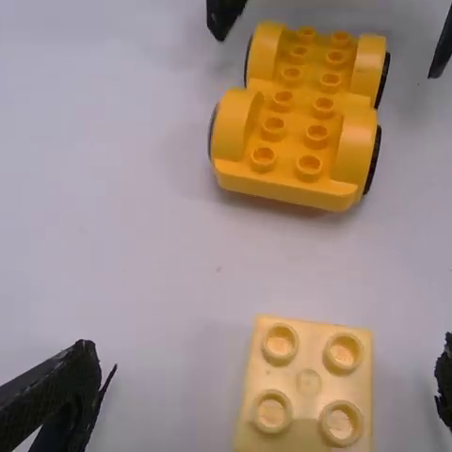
Please estimate the fingertips' distance from the block @ x=308, y=380. 1.2 cm
